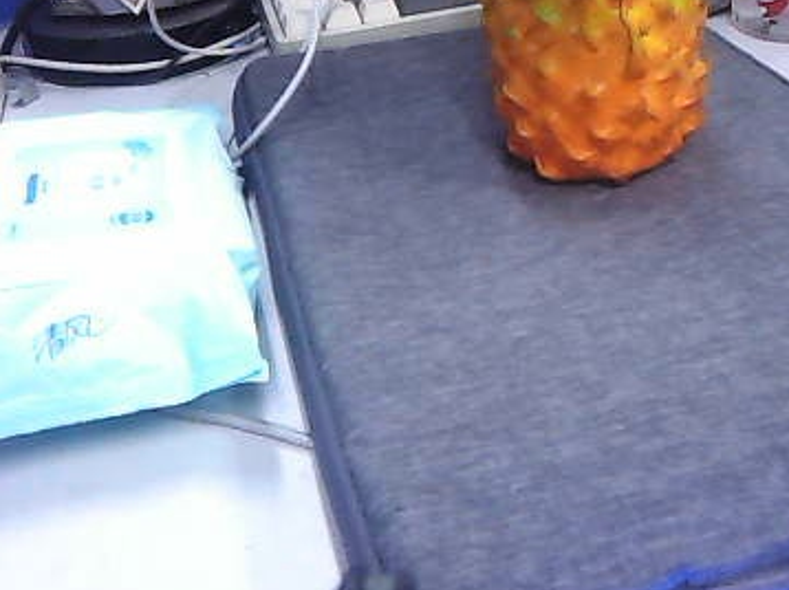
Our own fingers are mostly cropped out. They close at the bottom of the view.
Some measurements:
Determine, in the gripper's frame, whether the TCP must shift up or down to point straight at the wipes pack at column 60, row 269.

down

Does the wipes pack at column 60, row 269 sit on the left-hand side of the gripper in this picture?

yes

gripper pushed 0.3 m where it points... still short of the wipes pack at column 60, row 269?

no

